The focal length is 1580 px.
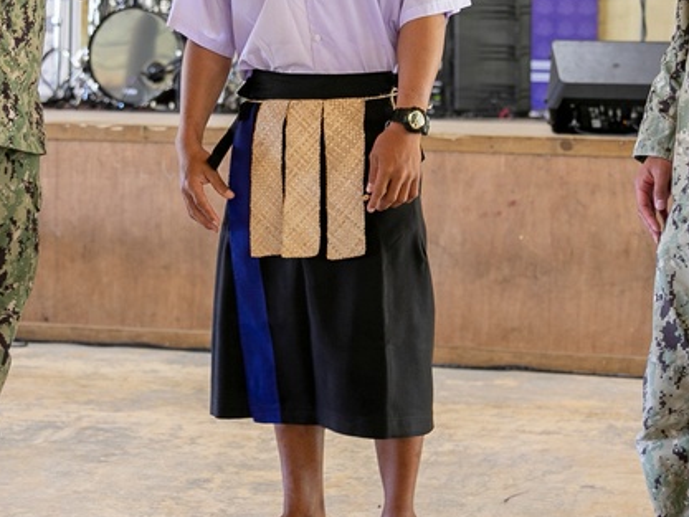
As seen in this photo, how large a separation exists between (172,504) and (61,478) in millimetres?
342

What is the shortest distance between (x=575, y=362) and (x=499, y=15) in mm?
4187

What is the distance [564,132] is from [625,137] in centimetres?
32

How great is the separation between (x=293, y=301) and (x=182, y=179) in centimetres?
33

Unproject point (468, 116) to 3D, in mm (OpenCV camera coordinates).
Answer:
(692, -794, 8778)

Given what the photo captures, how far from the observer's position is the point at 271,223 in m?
2.82

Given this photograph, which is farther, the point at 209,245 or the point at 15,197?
the point at 209,245

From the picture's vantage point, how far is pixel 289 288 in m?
2.85

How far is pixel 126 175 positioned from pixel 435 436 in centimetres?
169

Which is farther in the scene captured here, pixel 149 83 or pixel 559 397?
pixel 149 83

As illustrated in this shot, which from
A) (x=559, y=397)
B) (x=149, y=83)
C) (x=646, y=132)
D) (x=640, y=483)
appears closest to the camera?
(x=646, y=132)

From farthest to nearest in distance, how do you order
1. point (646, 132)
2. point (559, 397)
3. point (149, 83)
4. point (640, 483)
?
1. point (149, 83)
2. point (559, 397)
3. point (640, 483)
4. point (646, 132)

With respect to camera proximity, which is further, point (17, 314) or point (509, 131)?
point (509, 131)

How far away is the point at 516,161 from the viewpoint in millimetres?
4944

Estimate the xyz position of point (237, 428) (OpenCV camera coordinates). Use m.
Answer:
(-0.28, 0.44, 4.13)

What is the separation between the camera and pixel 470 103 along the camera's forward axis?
28.8 ft

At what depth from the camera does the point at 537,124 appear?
6.44 m

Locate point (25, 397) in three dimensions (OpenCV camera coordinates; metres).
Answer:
(-0.90, 0.39, 4.48)

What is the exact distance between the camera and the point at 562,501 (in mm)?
3426

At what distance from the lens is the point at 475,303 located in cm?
505

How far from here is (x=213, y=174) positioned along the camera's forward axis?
9.53 feet

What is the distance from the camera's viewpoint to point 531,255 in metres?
4.96

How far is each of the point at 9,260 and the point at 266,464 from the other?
1.16m
